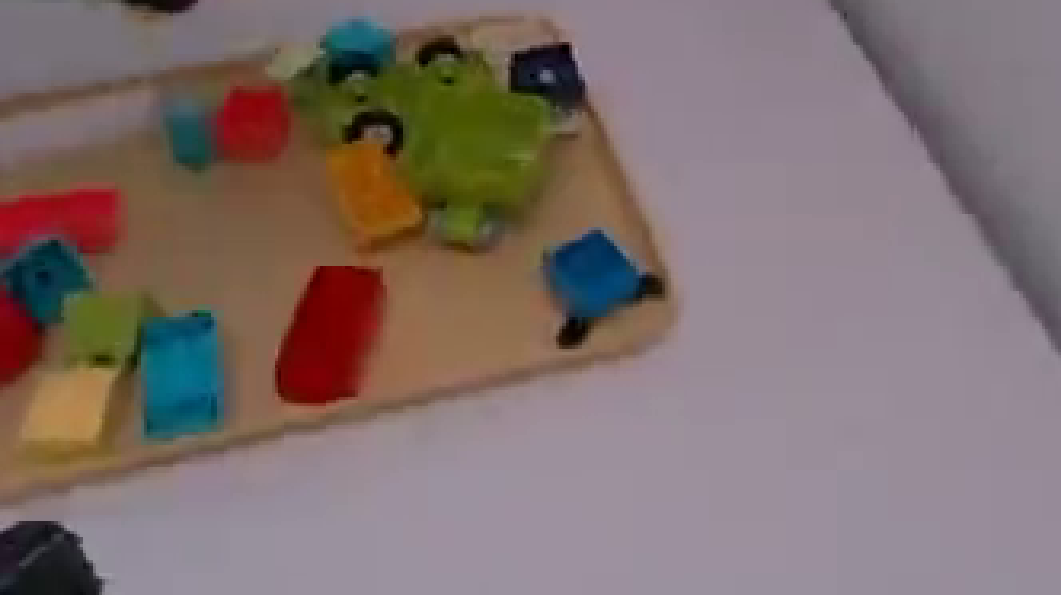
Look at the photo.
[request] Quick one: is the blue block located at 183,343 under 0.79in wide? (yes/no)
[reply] no
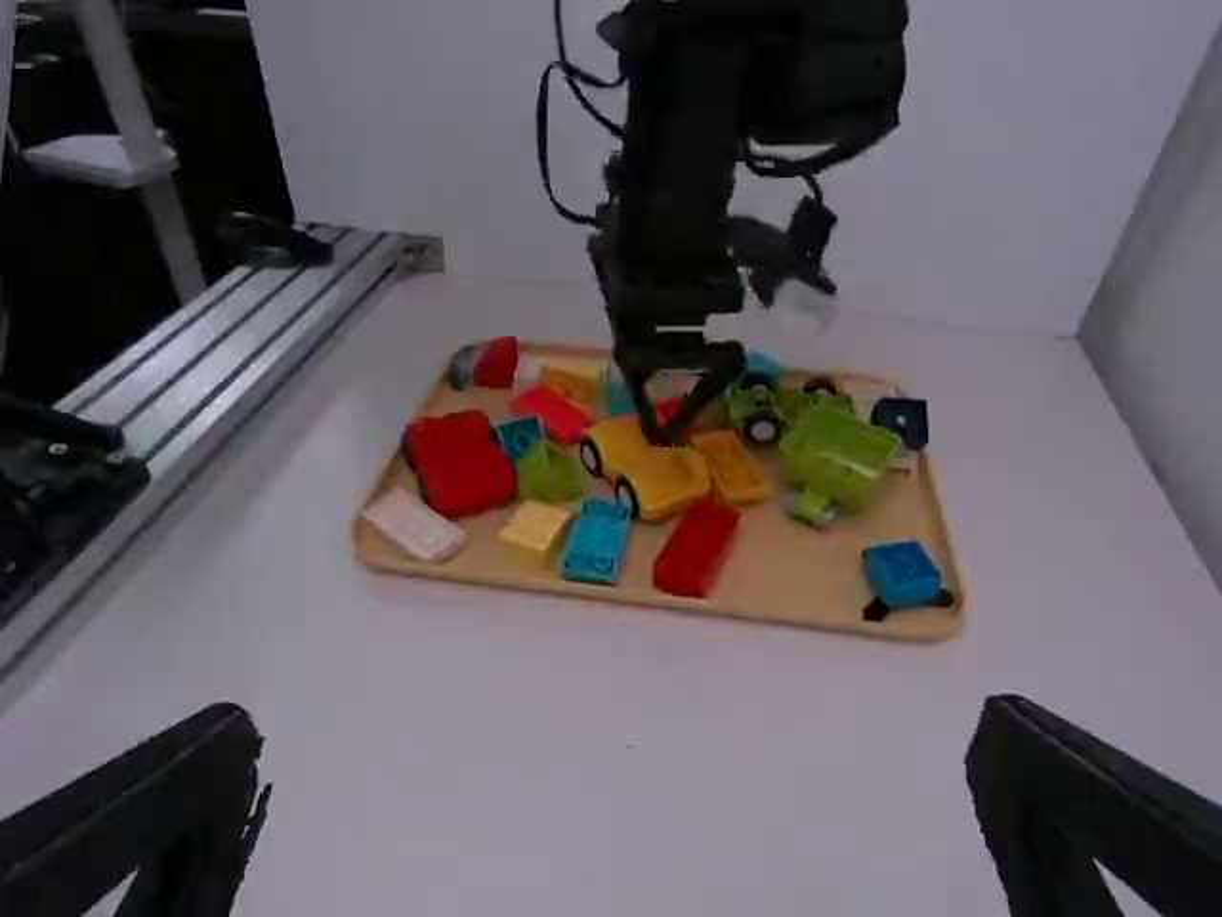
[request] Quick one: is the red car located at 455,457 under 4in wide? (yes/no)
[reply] yes
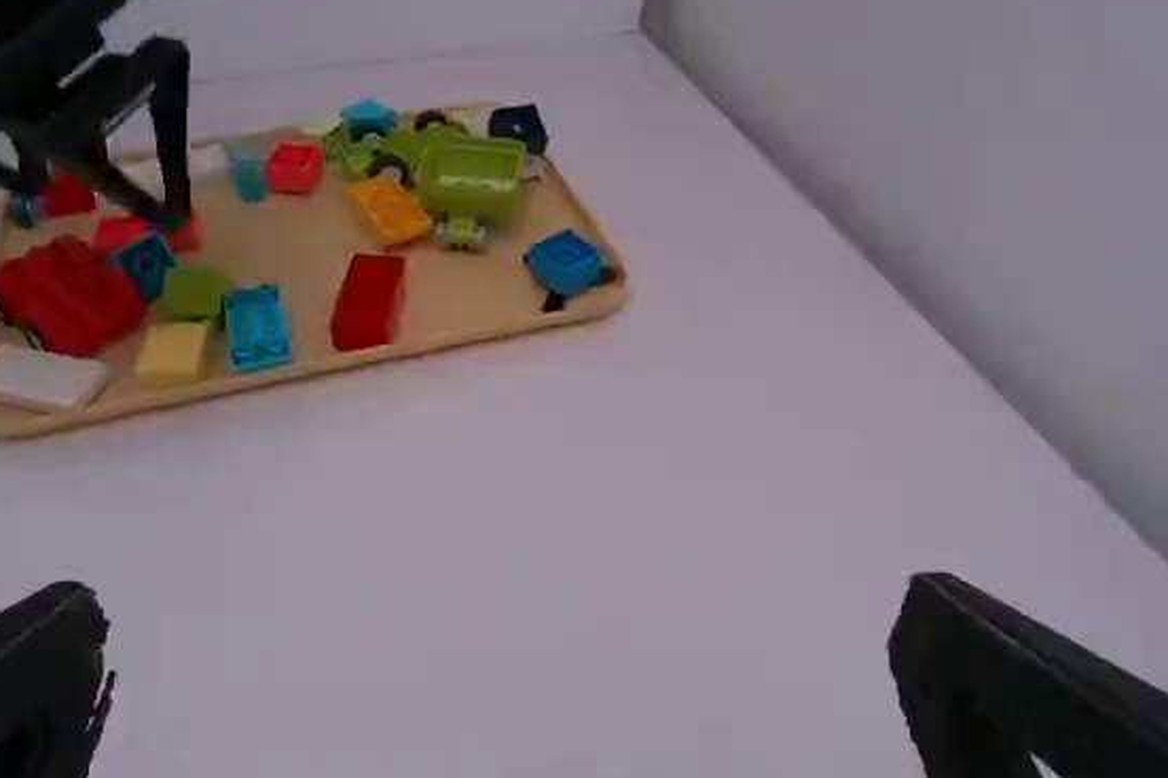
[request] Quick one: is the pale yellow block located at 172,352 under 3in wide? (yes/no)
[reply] yes
